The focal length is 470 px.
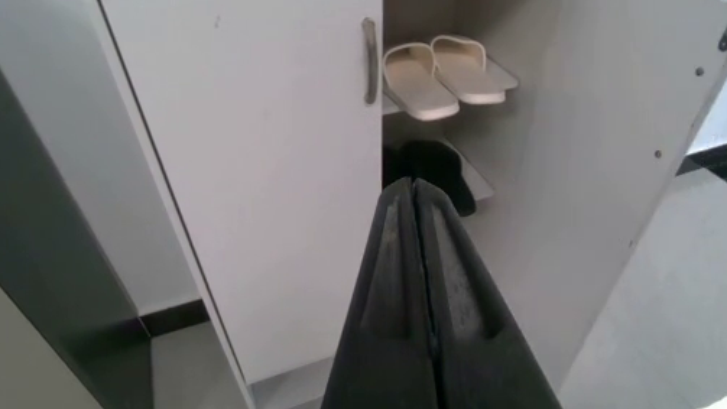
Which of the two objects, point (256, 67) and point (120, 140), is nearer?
point (256, 67)

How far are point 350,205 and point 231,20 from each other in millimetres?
242

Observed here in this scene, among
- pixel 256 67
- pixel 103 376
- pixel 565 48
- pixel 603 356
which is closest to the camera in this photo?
pixel 256 67

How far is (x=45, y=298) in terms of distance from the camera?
542mm

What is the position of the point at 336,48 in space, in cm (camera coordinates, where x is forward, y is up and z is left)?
(43.5, 14.3, 2.5)

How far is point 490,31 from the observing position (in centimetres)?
63.6

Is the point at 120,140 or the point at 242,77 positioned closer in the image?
the point at 242,77

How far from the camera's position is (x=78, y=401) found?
23.93 inches

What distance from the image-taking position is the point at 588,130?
1.753ft

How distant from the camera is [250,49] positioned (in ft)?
1.344

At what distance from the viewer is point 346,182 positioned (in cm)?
53.1

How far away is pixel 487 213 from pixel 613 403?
16.26 inches

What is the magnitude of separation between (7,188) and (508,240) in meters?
0.655

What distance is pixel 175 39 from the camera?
383 millimetres

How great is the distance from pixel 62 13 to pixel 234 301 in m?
0.395

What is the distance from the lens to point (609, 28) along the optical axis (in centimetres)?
47.6

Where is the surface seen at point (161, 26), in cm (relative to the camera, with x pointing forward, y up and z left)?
(37.4, 13.9, 15.8)

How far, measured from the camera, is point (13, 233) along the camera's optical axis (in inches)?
20.14

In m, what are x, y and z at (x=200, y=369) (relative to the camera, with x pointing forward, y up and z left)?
(0.868, -0.304, 0.301)

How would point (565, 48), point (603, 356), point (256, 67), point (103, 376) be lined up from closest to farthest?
1. point (256, 67)
2. point (565, 48)
3. point (103, 376)
4. point (603, 356)

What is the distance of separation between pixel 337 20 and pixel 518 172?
357mm

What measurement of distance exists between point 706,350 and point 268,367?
32.26 inches

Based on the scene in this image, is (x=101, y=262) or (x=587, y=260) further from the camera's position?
(x=101, y=262)
